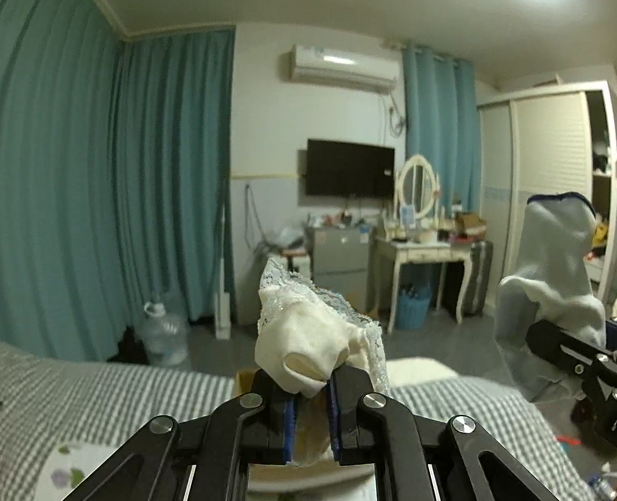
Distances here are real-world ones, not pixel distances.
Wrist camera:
**Question:** What's the length of the vector from pixel (499,133) to pixel (390,271)? No need to be exact.
**Answer:** Close to 170 centimetres.

**Question:** Relative to the camera, is pixel (159,398) farther off than pixel (390,271)?
**Answer:** No

**Question:** Checking: how far is pixel (333,475) from pixel (159,398)? No need to be exact.
**Answer:** Roughly 37 centimetres in a straight line.

**Question:** Who's farther from the camera here, pixel (192,63) or pixel (333,475)?
**Answer:** The more distant is pixel (192,63).

**Question:** For the log: distance between pixel (251,317) and pixel (192,63)? No need to be exact.
**Answer:** It comes to 211 centimetres.

**Question:** How far off is pixel (499,133) from whoever took this picture? No need to be exact.
**Answer:** I'd say 209 centimetres.

